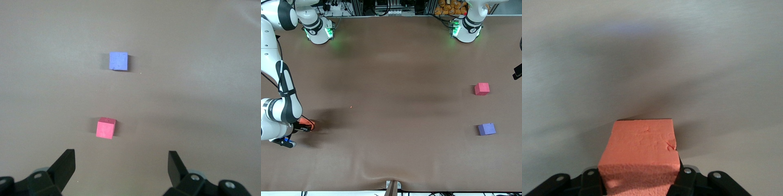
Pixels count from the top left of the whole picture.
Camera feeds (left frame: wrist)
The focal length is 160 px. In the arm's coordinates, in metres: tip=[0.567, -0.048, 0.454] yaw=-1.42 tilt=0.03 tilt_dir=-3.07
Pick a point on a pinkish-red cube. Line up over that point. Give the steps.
Pinkish-red cube: pixel (105, 127)
Going straight down, the gripper lands at: (129, 101)
Error right in the image ≈ -0.089 m
Error up in the image ≈ -0.090 m
Image right, in the arm's axes = (cos(yaw), sin(yaw)) = (cos(-1.42), sin(-1.42)) = (0.150, -0.989)
Image up, in the arm's axes = (-sin(yaw), cos(yaw)) = (0.989, 0.150)
Move = error right × image right + error up × image up = -0.089 × (0.150, -0.989) + (-0.090) × (0.989, 0.150) = (-0.102, 0.075) m
Goal = tip + move = (0.567, -0.048) + (-0.102, 0.075) = (0.465, 0.027) m
Length of the move = √((-0.102)² + 0.075²) = 0.127 m
Lined up already (within 0.02 m)? 0.127 ≥ 0.02, so no
